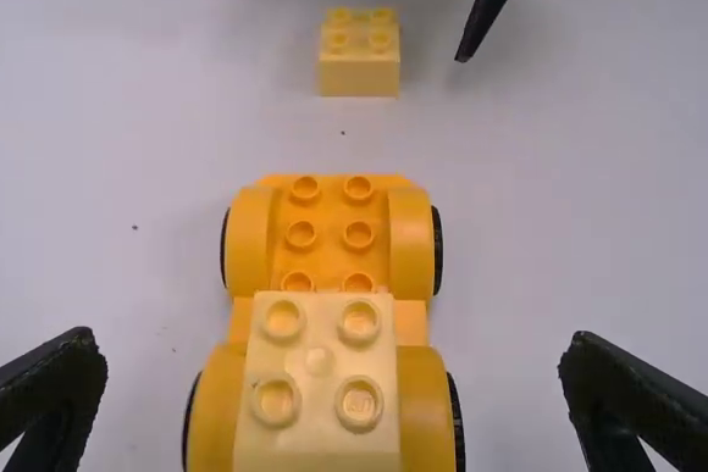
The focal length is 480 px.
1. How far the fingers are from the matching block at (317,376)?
I estimate 0.006m.
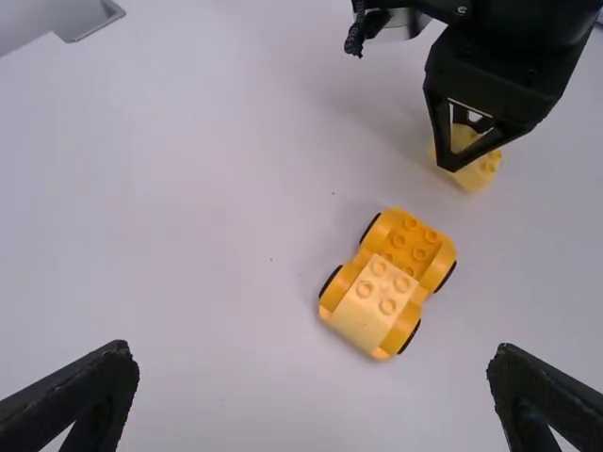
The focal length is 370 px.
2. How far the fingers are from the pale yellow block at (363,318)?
I estimate 0.121m.
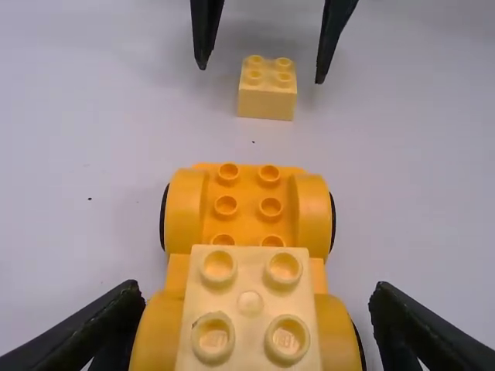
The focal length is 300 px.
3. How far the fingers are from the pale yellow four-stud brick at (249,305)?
I estimate 0.024m.
